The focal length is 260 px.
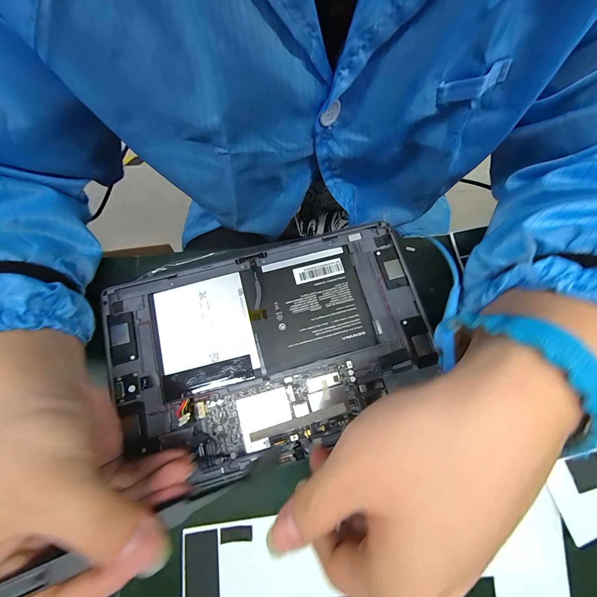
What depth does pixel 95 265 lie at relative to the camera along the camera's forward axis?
0.237 meters

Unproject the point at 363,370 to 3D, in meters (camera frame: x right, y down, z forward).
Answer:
(0.052, 0.058, 0.206)

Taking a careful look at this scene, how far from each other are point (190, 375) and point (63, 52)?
22.1cm

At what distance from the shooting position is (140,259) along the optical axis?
252mm

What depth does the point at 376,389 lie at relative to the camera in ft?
0.664

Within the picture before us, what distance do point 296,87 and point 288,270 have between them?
0.133 m

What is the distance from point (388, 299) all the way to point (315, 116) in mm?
162

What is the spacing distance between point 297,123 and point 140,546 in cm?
27.8

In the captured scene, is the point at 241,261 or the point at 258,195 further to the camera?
the point at 258,195

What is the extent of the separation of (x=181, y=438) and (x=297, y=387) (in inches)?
3.69

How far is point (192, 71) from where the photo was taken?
170mm

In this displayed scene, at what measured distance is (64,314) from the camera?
0.178 m

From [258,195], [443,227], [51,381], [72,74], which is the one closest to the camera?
[51,381]

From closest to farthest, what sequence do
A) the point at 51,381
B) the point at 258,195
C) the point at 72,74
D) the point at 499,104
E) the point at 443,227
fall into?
the point at 51,381 < the point at 72,74 < the point at 499,104 < the point at 258,195 < the point at 443,227

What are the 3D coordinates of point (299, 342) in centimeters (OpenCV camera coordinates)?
(0.1, 3.6, 21.0)

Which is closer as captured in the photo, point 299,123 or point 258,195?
point 299,123

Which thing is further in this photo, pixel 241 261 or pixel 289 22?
pixel 241 261

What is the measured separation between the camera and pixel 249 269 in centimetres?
22.4

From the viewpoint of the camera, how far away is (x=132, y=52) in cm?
15.7

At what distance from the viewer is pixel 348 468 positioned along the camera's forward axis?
0.348 ft

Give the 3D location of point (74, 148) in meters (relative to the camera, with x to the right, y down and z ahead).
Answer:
(-0.191, -0.128, 0.219)

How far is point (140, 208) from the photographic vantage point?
0.956 metres
